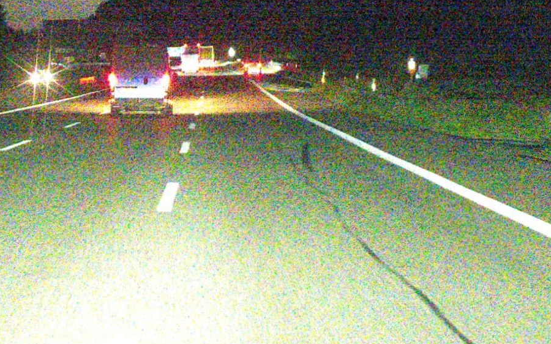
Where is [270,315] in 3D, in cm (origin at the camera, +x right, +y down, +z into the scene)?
(-3, 93, 1378)

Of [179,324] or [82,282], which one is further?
[82,282]

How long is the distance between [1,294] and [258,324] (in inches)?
93.7

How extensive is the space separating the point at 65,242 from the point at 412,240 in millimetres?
3348

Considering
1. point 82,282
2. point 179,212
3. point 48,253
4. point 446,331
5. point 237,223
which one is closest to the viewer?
point 446,331

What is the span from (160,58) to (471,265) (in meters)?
52.0

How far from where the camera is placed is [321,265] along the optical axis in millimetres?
17452

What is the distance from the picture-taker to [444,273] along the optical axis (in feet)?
55.0

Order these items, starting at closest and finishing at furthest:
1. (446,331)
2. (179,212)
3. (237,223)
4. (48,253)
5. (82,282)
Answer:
(446,331) → (82,282) → (48,253) → (237,223) → (179,212)

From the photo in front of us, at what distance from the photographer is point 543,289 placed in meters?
15.6

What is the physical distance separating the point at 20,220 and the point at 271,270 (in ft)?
18.5

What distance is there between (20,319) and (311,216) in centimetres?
1023

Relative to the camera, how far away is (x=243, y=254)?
1840 centimetres

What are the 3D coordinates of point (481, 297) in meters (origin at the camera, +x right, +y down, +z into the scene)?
(1.46, 0.89, 15.04)

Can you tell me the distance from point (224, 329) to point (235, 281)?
285 centimetres

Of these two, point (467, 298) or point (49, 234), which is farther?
point (49, 234)

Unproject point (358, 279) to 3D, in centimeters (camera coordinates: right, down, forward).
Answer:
(64, 82, 1623)

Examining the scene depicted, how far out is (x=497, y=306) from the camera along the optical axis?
14.4 metres

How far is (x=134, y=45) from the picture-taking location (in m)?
69.1

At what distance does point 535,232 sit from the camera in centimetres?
2097

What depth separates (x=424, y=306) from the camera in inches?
567

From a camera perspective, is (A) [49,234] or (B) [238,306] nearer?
(B) [238,306]

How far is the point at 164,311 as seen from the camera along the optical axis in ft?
45.9
